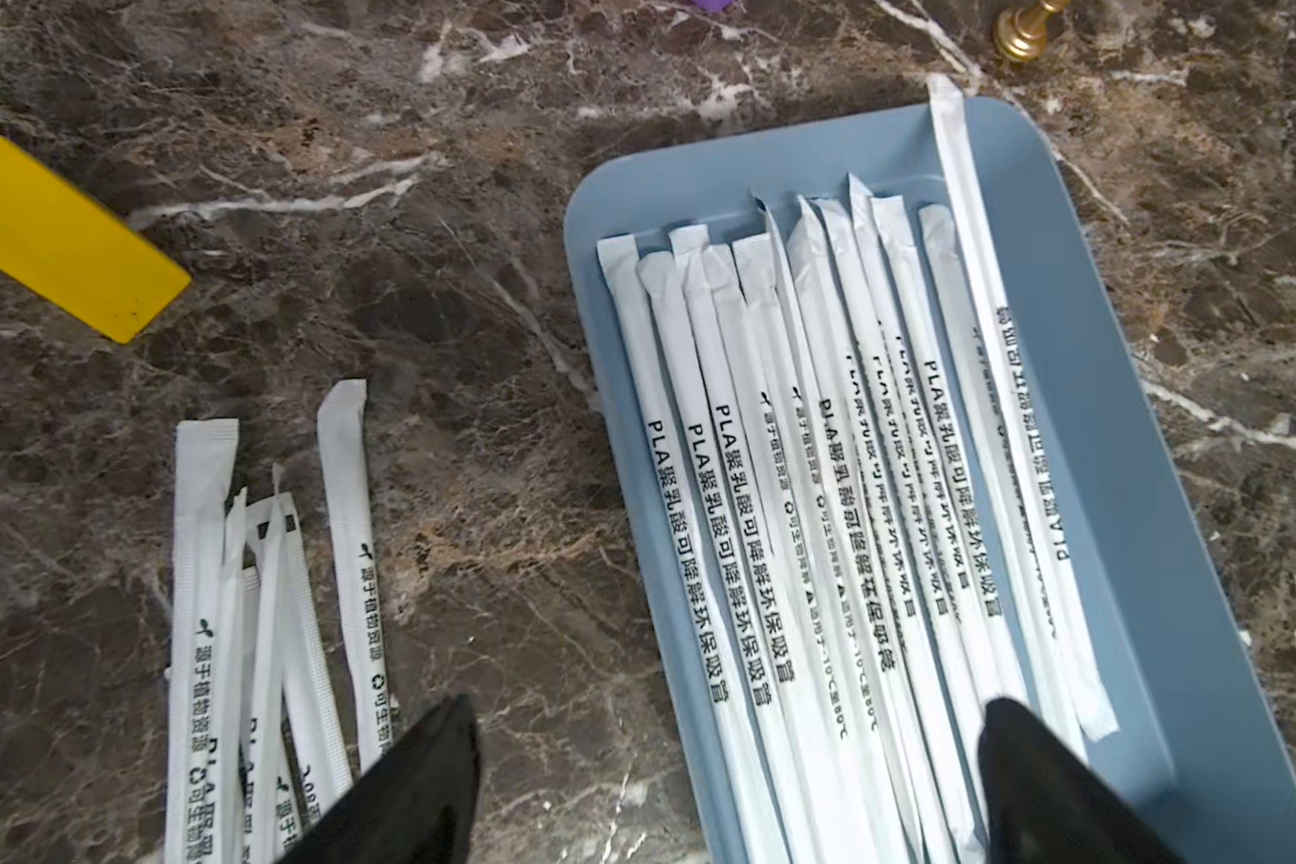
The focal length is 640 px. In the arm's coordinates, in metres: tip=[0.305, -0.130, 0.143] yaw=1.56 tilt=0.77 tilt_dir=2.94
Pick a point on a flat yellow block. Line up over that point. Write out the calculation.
Flat yellow block: at (45, 234)
Going straight down, the gripper lands at: (643, 634)
Gap right in the image ≈ -0.184 m
Gap up in the image ≈ 0.111 m
Image right, in the arm's axes = (cos(yaw), sin(yaw)) = (cos(1.56), sin(1.56)) = (0.011, 1.000)
Image up, in the arm's axes = (-sin(yaw), cos(yaw)) = (-1.000, 0.011)
Move = gap right × image right + gap up × image up = -0.184 × (0.011, 1.000) + 0.111 × (-1.000, 0.011) = (-0.113, -0.183) m
New position = tip + move = (0.305, -0.130) + (-0.113, -0.183) = (0.192, -0.313) m
Length of the move = √((-0.113)² + (-0.183)²) = 0.215 m
Lined up before moving (within 0.02 m)? 0.215 ≥ 0.02, so no
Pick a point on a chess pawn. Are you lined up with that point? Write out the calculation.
Chess pawn: at (1033, 16)
Going straight down, the gripper lands at: (643, 634)
Gap right in the image ≈ 0.167 m
Gap up in the image ≈ 0.244 m
Image right, in the arm's axes = (cos(yaw), sin(yaw)) = (cos(1.56), sin(1.56)) = (0.011, 1.000)
Image up, in the arm's axes = (-sin(yaw), cos(yaw)) = (-1.000, 0.011)
Move = gap right × image right + gap up × image up = 0.167 × (0.011, 1.000) + 0.244 × (-1.000, 0.011) = (-0.242, 0.170) m
New position = tip + move = (0.305, -0.130) + (-0.242, 0.170) = (0.063, 0.040) m
Length of the move = √((-0.242)² + 0.170²) = 0.296 m
Lined up (within 0.02 m)? 0.296 ≥ 0.02, so no
